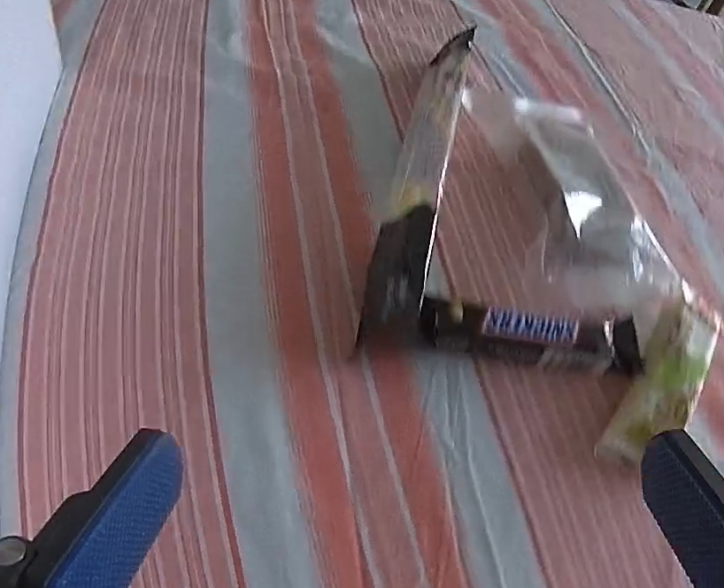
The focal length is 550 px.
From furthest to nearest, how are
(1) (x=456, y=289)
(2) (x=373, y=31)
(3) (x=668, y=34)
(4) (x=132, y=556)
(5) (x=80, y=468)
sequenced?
(3) (x=668, y=34)
(2) (x=373, y=31)
(1) (x=456, y=289)
(5) (x=80, y=468)
(4) (x=132, y=556)

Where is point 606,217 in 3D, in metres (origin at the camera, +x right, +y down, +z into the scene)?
(0.122, -0.038, 0.253)

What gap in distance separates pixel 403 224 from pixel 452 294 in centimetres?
4.1

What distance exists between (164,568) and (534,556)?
0.137 meters

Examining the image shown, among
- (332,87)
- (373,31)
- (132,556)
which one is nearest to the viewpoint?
(132,556)

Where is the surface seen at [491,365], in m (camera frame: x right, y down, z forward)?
(0.055, 0.031, 0.227)

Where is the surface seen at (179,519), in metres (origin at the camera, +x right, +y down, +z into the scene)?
(-0.067, 0.081, 0.177)

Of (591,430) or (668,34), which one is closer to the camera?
(591,430)

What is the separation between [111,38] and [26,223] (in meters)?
0.160

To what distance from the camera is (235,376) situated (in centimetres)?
20.9

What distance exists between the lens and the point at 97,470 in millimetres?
181

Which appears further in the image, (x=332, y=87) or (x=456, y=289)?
(x=332, y=87)

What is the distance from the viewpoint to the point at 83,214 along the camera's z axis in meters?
0.238

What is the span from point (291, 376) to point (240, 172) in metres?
0.110

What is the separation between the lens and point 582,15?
42.5 centimetres

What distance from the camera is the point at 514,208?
0.278 m

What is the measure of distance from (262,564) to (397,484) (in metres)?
0.059

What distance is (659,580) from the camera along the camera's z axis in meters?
0.182

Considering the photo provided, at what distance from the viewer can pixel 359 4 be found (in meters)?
0.367

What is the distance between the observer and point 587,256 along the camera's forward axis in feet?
0.800

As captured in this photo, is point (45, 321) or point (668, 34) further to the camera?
point (668, 34)

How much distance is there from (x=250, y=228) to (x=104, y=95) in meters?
0.137

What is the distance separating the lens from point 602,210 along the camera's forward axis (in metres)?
0.255
